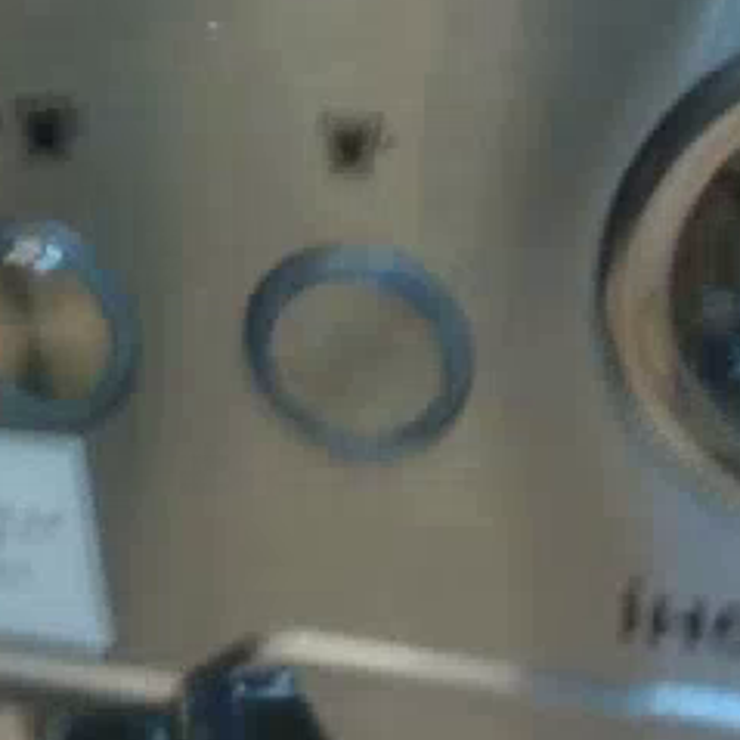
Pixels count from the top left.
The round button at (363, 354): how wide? That'd be about 0.020 meters.
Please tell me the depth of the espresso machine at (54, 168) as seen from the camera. Maybe 0.162 meters.
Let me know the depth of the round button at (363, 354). Depth: 0.162 meters.
